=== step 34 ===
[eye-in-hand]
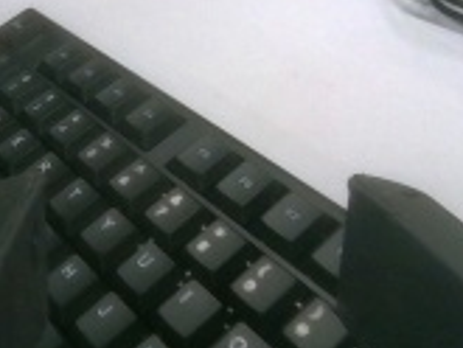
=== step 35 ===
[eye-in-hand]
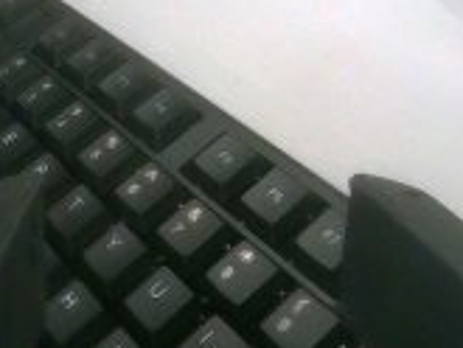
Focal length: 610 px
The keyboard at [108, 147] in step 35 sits 18 cm from the camera.
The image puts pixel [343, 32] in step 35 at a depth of 23 cm.
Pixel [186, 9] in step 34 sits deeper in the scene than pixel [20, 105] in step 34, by 6 cm.
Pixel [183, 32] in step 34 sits 28 cm from the camera.
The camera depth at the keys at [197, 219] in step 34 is 19 cm.
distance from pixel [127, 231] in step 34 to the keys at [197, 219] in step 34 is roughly 2 cm
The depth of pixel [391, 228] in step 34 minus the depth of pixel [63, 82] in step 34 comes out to -15 cm.
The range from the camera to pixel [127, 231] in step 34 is 18 cm.
